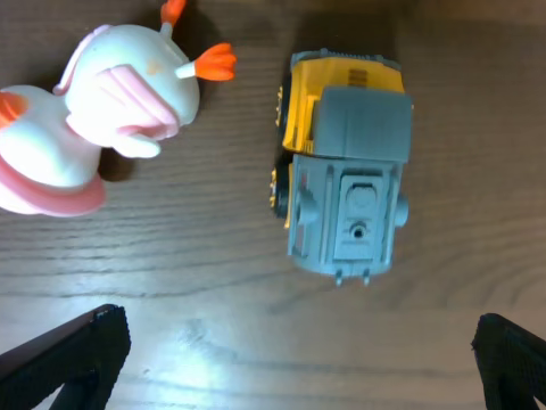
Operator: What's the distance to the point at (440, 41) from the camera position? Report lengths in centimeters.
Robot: 20.3
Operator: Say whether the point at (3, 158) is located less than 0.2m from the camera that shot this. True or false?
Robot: true
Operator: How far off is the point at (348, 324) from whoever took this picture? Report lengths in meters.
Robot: 0.237
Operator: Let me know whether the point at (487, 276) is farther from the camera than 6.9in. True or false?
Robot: true
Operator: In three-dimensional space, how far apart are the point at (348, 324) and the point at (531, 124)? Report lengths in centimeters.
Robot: 17.0
